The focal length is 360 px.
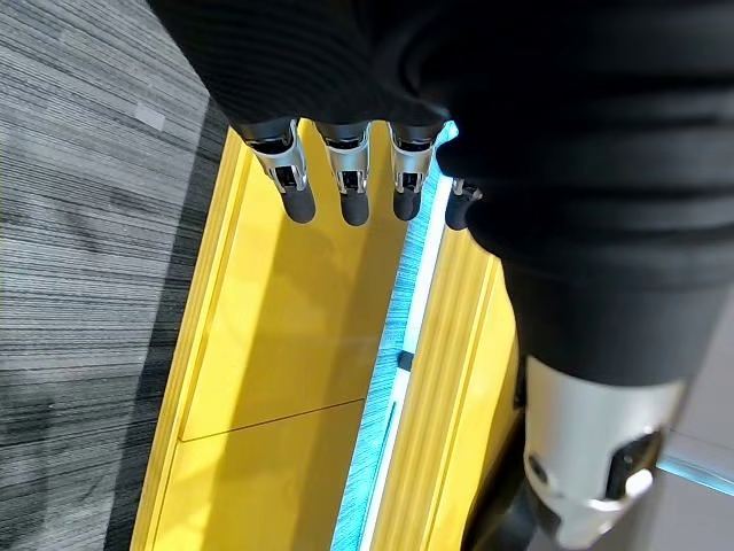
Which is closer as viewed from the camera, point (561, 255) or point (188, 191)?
point (561, 255)

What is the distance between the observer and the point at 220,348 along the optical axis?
477 mm

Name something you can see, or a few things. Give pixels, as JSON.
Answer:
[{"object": "yellow shelf boards", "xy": [286, 344]}]

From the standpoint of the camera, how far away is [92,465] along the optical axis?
569 mm

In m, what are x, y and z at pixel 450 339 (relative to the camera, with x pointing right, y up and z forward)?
(0.052, -0.030, 0.249)

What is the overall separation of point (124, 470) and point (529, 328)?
767mm

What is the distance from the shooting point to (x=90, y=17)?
482 mm

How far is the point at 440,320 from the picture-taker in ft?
0.83

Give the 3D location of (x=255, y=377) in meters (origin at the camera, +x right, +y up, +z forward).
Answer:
(-0.177, -0.120, 0.533)

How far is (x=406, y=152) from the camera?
0.464 ft

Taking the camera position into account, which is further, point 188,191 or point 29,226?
point 188,191

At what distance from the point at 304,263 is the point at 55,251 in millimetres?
335

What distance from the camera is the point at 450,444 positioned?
24.6 cm

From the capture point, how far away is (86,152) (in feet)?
1.66

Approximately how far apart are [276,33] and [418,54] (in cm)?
2.7

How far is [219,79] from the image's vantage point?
79mm

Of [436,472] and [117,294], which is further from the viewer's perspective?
[117,294]

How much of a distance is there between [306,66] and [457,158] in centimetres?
3.5
